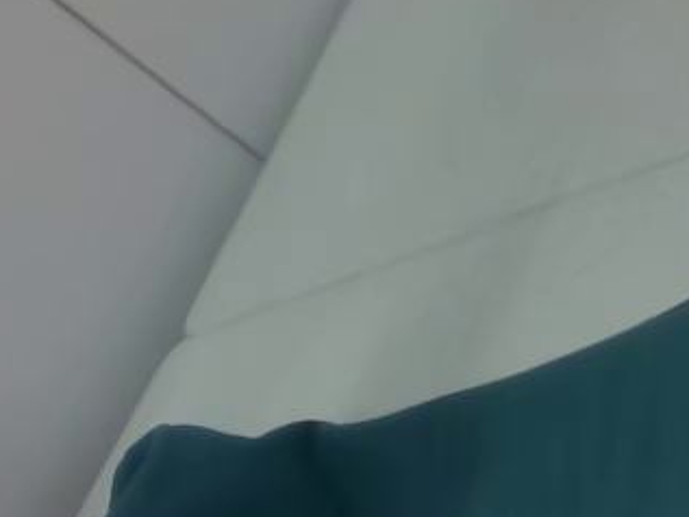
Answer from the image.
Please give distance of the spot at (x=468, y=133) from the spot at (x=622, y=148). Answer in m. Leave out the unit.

0.184

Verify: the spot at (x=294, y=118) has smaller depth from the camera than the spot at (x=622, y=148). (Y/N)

N

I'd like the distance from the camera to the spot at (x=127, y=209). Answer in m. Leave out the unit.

1.121

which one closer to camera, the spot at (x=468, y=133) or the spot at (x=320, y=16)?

spot at (x=468, y=133)

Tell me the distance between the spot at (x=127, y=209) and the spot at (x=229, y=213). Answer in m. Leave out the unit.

0.093

